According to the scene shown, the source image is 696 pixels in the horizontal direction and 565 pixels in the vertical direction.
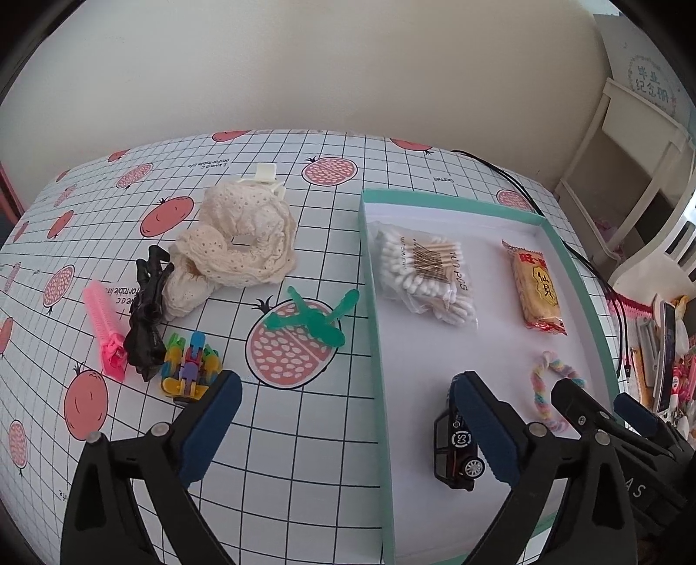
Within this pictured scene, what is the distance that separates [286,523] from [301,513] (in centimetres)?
1.2

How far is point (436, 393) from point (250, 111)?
53.1 centimetres

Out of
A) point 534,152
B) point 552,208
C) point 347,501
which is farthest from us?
point 534,152

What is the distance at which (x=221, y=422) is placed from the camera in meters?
0.08

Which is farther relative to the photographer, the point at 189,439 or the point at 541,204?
the point at 541,204

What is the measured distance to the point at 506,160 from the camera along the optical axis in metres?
0.40

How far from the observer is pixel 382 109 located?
1.240 feet

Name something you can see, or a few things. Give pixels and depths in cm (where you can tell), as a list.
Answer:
- fruit-print tablecloth [304, 456]: 14.0 cm
- black toy car [457, 447]: 12.0 cm
- teal-rimmed tray [373, 304]: 16.4 cm
- pink comb [104, 337]
- cream lace scrunchie [244, 234]
- multicoloured block toy [189, 365]: 12.9 cm

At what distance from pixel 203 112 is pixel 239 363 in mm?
513

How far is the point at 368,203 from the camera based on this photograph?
0.23 m

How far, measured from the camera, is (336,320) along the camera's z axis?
0.19 metres

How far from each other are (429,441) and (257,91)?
0.55 metres

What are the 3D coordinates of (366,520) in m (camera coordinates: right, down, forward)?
(0.013, 0.134, 0.118)

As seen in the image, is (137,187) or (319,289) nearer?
(319,289)

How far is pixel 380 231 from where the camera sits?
194 mm

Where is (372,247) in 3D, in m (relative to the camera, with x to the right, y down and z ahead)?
(0.021, -0.037, 0.194)

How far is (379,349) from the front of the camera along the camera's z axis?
0.482 ft

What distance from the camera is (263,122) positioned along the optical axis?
41.2cm
